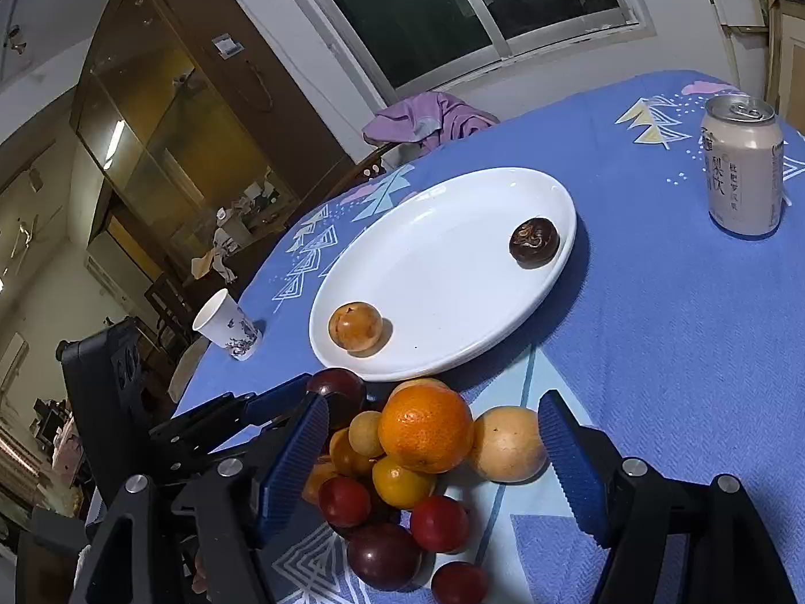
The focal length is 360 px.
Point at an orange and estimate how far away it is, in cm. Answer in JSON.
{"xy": [424, 427], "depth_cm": 15.1}
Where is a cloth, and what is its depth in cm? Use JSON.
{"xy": [715, 352], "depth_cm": 15.3}
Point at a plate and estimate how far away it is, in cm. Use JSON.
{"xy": [433, 263], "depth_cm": 34.1}
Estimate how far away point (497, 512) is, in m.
0.165
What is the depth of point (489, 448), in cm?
16.5
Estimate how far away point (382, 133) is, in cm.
111.6
